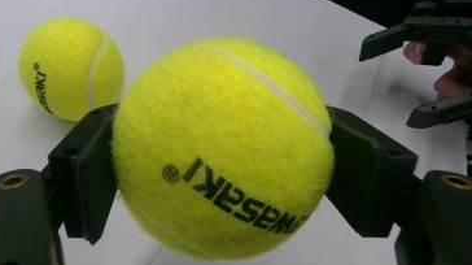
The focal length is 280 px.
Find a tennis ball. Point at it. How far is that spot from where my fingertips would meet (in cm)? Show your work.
Where the fingertips would meet: at (210, 135), depth ≈ 10.8 cm
Tennis ball: at (71, 64), depth ≈ 16.5 cm
Forward = object depth - fingertip depth = 16.5 - 10.8 = 5.7 cm
Right of the fingertips ≈ -7.9 cm
Down from the fingertips ≈ -4.5 cm
Straight-line distance = √(forward² + right² + down²) = √(5.7² + (-7.9)² + (-4.5)²) = 10.7 cm
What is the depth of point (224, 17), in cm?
33.2
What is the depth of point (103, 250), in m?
0.16
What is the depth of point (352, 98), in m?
0.30
